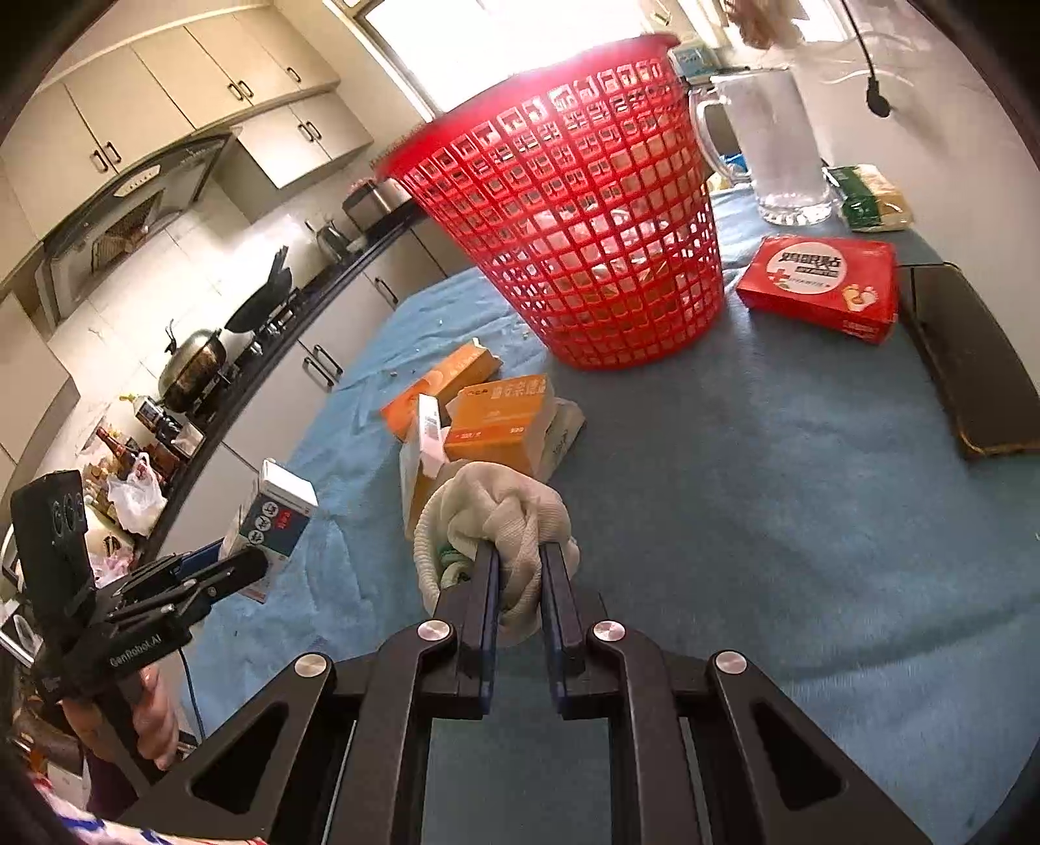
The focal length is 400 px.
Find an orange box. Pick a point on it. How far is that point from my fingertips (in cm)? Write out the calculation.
Where the fingertips would meet: at (516, 558), depth: about 12.9 cm
Orange box: at (471, 364), depth: about 30.4 cm
Forward = object depth - fingertip depth = 30.4 - 12.9 = 17.5 cm
Right of the fingertips: about -3.3 cm
Down from the fingertips: about -10.1 cm
Straight-line distance = sqrt(forward^2 + right^2 + down^2) = sqrt(17.5^2 + (-3.3)^2 + (-10.1)^2) = 20.5 cm
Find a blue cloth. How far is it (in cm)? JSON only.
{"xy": [810, 526], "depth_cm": 12.8}
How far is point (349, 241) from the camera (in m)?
1.61
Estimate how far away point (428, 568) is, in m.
0.12
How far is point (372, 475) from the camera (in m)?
0.33
